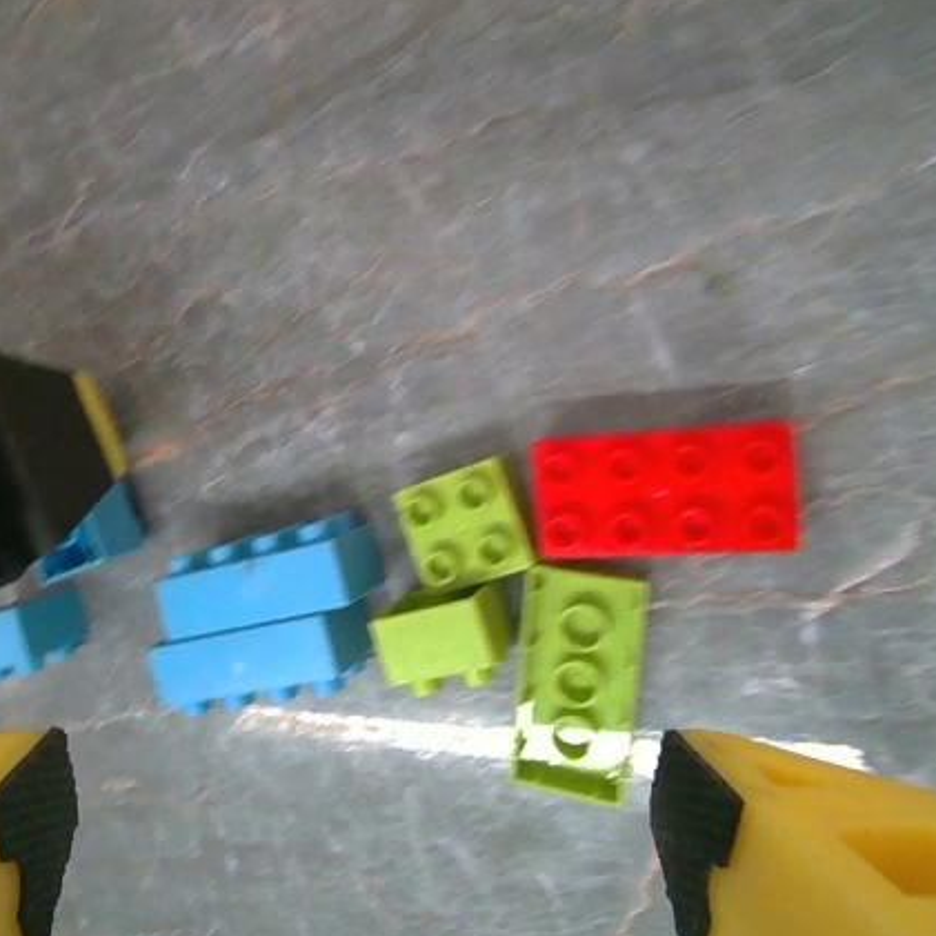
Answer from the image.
Q1. An arrow in the image starts at the lime brick at <583, 621> and ends at the blue brick at <321, 565>. Ignoring vertical movement, which way does it point, right or left?
A: left
B: right
A1. A

Q2. If a crop mistakenly cut the blue brick at <321, 565> out of the photo, which half was removed, right or left?
A: right
B: left
A2. B

